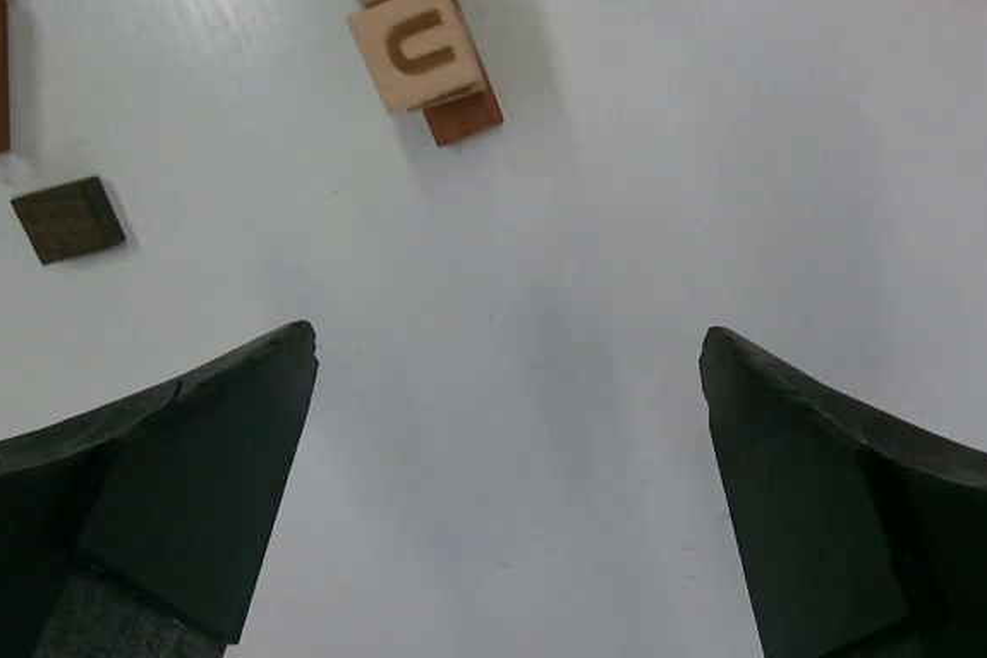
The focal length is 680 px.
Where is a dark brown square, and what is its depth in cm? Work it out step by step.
Pixel: (67, 220)
Endpoints: (59, 185), (78, 257)
Size in the image = sqrt((78 - 59)**2 + (257 - 185)**2) = 74 px
Actual size ~ 3.0 cm
Distance = focal length * actual size / size in the image = 680 * 3.0 / 74 = 27.6 cm
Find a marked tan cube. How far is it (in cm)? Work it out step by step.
Pixel: (416, 43)
Endpoints: (370, 72), (467, 32)
Size in the image = sqrt((467 - 370)**2 + (72 - 32)**2) = 105 px
Actual size ~ 3.0 cm
Distance = focal length * actual size / size in the image = 680 * 3.0 / 105 = 19.4 cm
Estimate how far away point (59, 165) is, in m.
0.279
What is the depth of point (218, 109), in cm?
27.7
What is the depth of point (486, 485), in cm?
34.5
